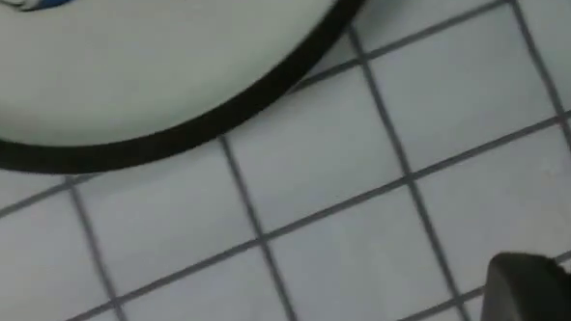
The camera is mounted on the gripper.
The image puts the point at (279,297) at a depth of 26.8 centimetres.
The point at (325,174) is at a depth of 26.6 centimetres.
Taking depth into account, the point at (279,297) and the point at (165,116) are 6.5 centimetres apart.
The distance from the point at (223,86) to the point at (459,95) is 7.2 centimetres.
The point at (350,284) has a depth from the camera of 26.9 centimetres.
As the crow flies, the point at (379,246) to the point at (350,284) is 1.5 centimetres.
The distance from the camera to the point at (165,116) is 25.1 centimetres.
